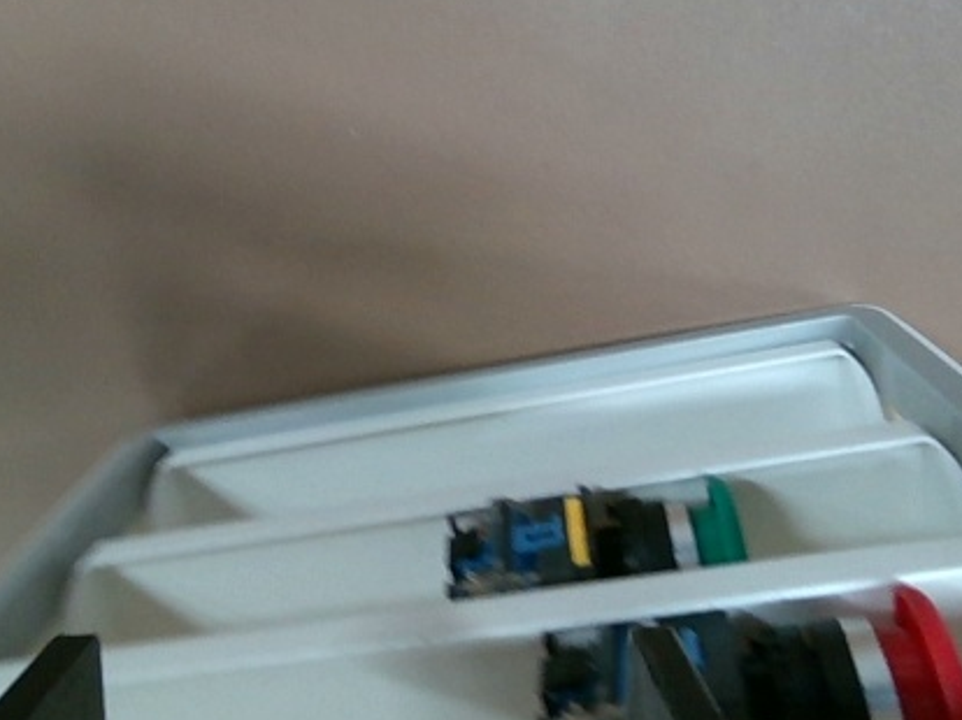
**Question:** The red-capped button seen at column 835, row 684: lateral and vertical shift needed to align the TCP? Use a full sentence.
**Answer:** Before approaching the red-capped button seen at column 835, row 684, the arm must first move 8.4 cm right and 0.4 cm down.

**Question:** Determine whether the green-capped button seen at column 605, row 540 or the white drawer seen at column 372, row 674 is closer to the gripper's fingertip. Use a full sentence.
**Answer:** Considering the green-capped button seen at column 605, row 540 and the white drawer seen at column 372, row 674, the one nearest the gripper tips turns out to be the white drawer.

